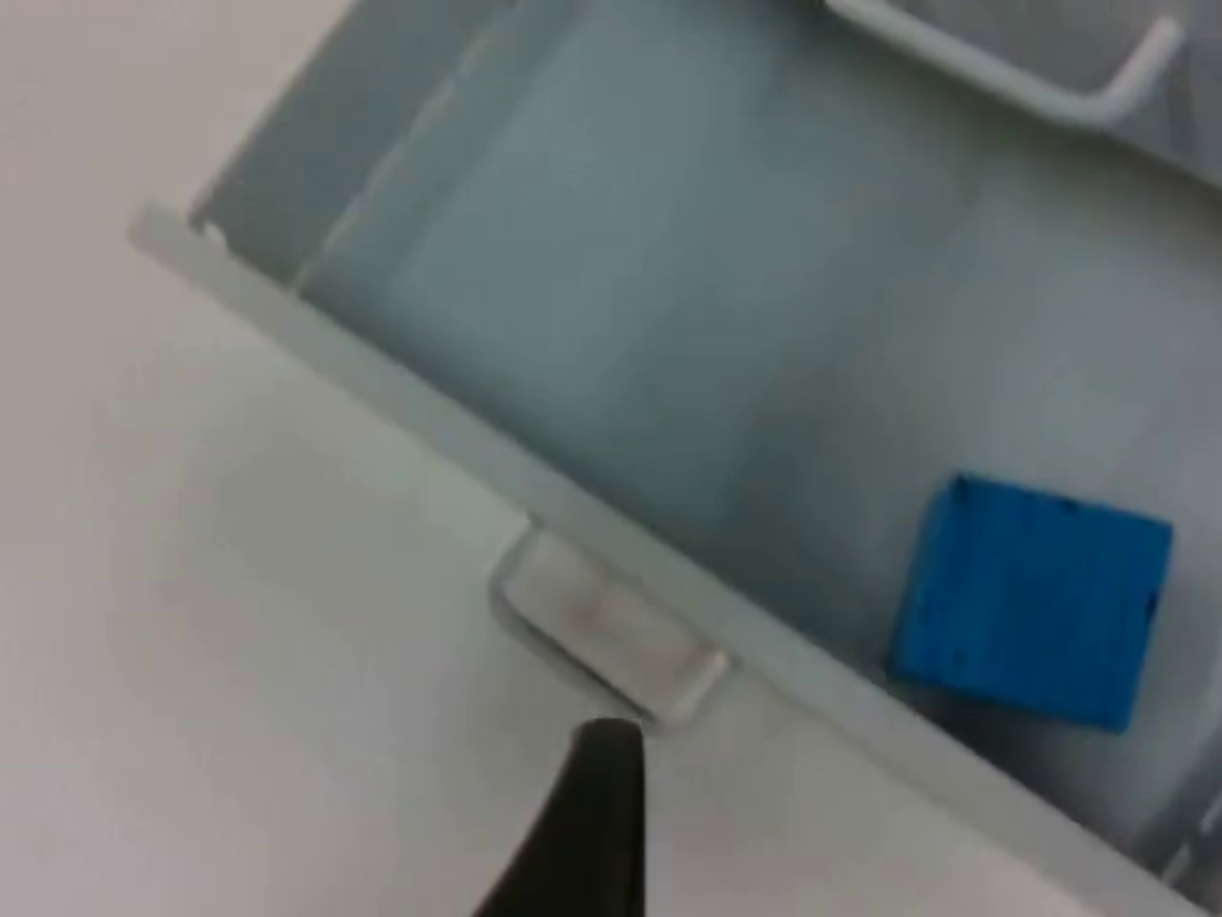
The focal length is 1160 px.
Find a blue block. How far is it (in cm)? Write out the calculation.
Position in the image: (1030, 604)
Edges: (1004, 705), (1056, 496)
Span in pixels = √((1056 - 1004)² + (705 - 496)²) = 215 px
True span ≈ 5.3 cm
Distance = focal length · true span / span in pixels = 1160 · 5.3 / 215 = 28.6 cm
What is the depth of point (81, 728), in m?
0.334
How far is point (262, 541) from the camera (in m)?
0.347
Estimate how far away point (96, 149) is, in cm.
39.9
